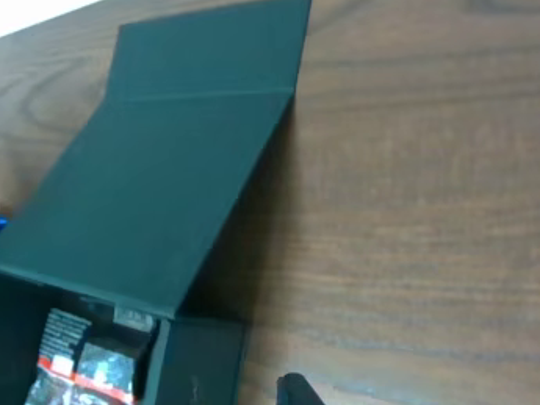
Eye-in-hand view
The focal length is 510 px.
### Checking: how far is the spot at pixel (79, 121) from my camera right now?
0.478 metres

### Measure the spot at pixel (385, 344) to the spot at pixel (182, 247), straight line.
0.130 metres

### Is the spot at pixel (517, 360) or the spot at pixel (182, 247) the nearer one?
the spot at pixel (517, 360)

